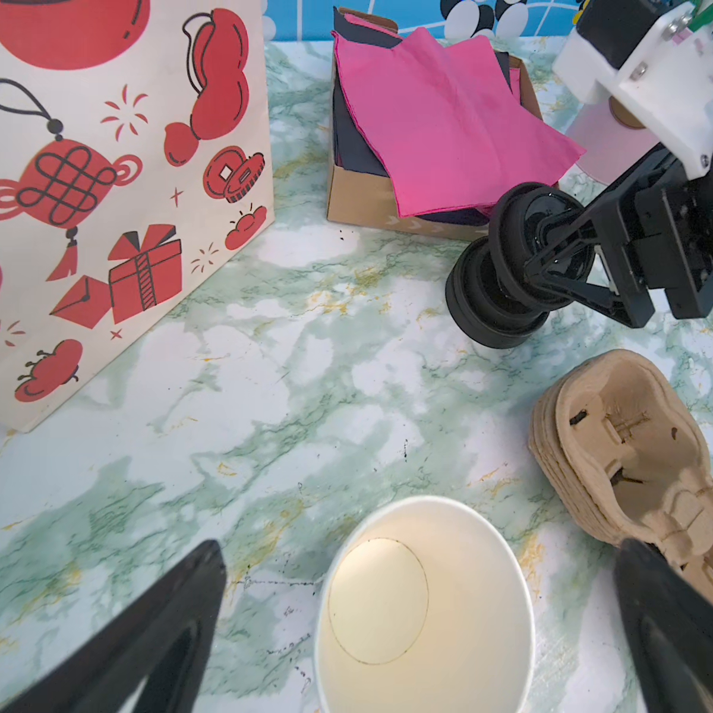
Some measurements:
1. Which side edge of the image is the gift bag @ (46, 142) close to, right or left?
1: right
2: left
2
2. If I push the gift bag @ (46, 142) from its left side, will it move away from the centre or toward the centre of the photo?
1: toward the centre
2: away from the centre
1
